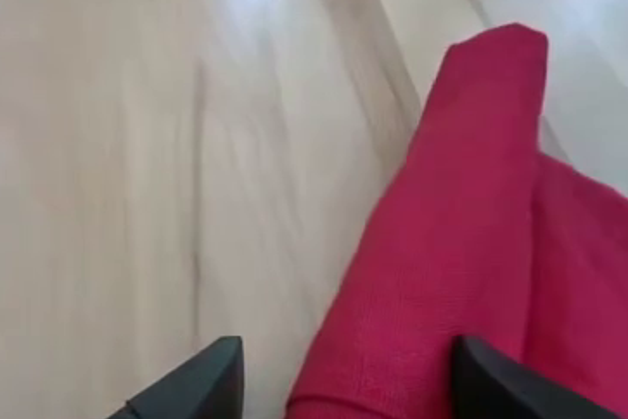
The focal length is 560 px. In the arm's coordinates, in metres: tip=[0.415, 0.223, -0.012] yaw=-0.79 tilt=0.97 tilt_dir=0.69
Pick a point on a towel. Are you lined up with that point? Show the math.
Towel: at (435, 329)
Spot straight below the gripper: (352, 356)
Gap right in the image ≈ 0.014 m
Gap up in the image ≈ 0.003 m
Image right, in the arm's axes = (cos(yaw), sin(yaw)) = (cos(-0.79), sin(-0.79)) = (0.704, -0.710)
Image up, in the arm's axes = (-sin(yaw), cos(yaw)) = (0.710, 0.704)
Move = gap right × image right + gap up × image up = 0.014 × (0.704, -0.710) + 0.003 × (0.710, 0.704) = (0.012, -0.008) m
Target = tip + move = (0.415, 0.223) + (0.012, -0.008) = (0.427, 0.215) m
Distance to move = √(0.012² + (-0.008)²) = 0.014 m
Lined up (within 0.02 m)? 0.014 < 0.02, so yes
